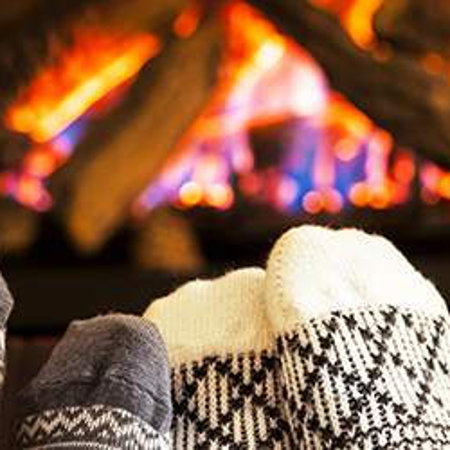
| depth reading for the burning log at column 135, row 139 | 1.34 metres |
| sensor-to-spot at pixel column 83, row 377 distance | 0.76 metres |
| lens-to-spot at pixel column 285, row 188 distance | 1.45 metres |
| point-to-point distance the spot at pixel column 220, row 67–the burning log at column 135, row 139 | 0.14 metres |
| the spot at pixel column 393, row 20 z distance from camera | 1.40 metres |
